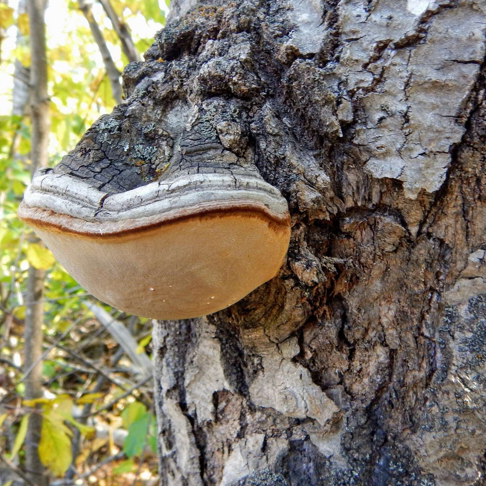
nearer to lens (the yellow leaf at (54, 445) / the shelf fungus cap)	shelf fungus cap
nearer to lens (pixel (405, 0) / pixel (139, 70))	pixel (405, 0)
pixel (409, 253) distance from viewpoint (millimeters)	266
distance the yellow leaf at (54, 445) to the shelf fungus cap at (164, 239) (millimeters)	425
